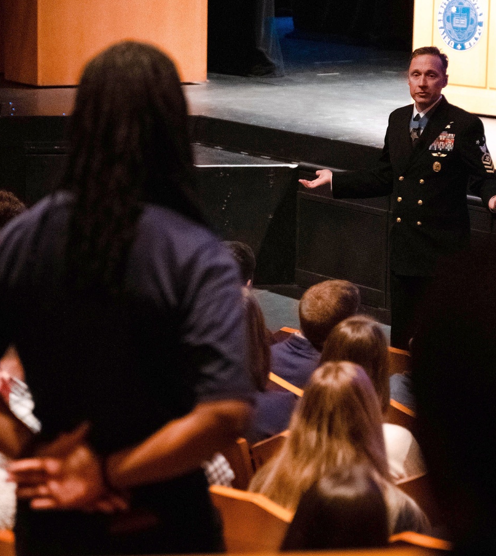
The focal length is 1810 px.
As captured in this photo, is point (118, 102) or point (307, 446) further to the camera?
point (307, 446)

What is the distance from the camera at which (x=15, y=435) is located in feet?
7.51

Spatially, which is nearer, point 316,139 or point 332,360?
point 332,360

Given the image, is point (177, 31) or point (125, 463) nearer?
point (125, 463)

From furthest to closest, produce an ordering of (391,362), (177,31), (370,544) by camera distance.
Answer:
(177,31) > (391,362) > (370,544)

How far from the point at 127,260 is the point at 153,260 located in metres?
0.03

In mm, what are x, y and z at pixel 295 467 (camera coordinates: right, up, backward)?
(96, -384, -3652)

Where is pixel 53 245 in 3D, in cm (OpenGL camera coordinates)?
(-24, 4, -220)

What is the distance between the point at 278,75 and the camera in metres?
17.0

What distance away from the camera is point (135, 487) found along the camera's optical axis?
86.7 inches

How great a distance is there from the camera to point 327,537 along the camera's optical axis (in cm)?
264

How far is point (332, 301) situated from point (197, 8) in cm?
1040

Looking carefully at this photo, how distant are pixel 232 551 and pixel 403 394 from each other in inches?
92.6

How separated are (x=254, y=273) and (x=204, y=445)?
27.0 ft

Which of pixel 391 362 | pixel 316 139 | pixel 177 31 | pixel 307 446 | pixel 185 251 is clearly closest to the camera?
pixel 185 251

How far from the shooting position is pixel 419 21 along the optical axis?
40.8 feet

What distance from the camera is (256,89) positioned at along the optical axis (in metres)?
15.3

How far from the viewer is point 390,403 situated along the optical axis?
4.96m

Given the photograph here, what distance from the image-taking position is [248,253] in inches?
268

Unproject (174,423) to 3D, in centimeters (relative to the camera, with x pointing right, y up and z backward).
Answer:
(-9, -17, -213)

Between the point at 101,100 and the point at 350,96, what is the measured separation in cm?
1227

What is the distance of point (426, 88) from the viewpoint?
666cm

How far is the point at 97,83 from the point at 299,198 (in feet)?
26.8
